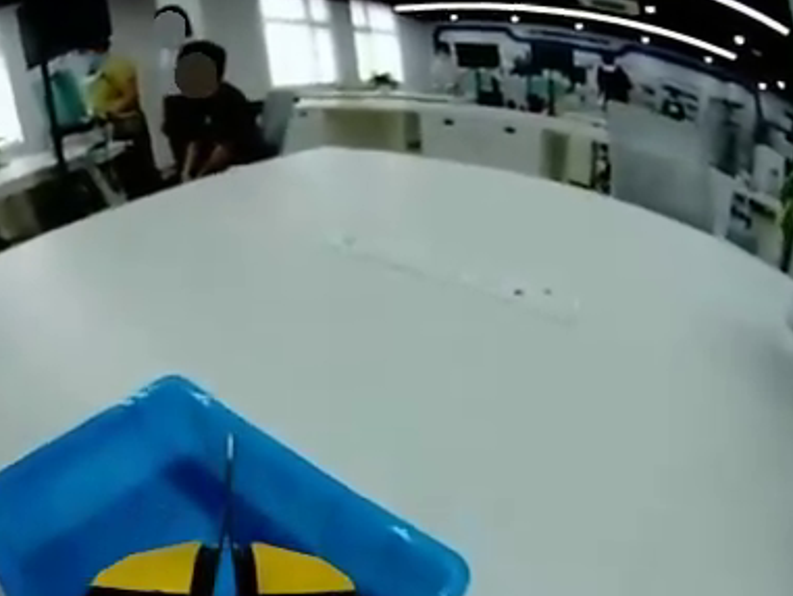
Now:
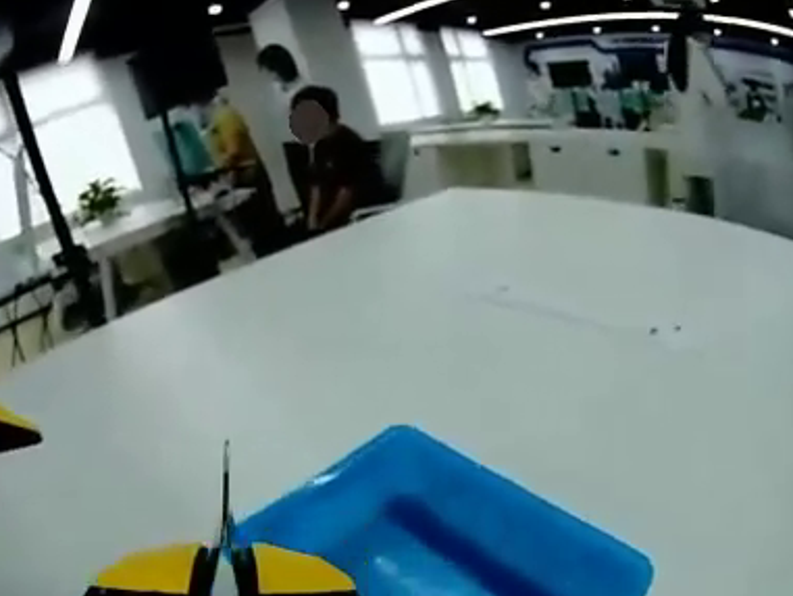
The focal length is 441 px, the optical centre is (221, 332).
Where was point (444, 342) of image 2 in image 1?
[272, 293]
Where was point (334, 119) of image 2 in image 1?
[220, 76]
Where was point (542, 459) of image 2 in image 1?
[361, 422]
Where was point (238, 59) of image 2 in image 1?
[132, 13]
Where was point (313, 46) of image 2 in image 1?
[213, 5]
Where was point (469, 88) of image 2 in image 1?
[371, 59]
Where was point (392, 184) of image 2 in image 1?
[271, 143]
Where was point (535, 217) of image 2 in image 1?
[405, 177]
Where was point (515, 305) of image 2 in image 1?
[360, 258]
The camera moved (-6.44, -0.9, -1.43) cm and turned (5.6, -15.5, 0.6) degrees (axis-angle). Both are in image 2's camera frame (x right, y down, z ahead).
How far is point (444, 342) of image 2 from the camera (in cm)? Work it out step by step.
In image 1: (272, 293)
Lens distortion: too large to triangulate
Depth by eye: about 38.8 cm
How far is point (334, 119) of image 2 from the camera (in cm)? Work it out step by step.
In image 1: (220, 76)
Lens distortion: too large to triangulate
Depth by eye: about 183.0 cm
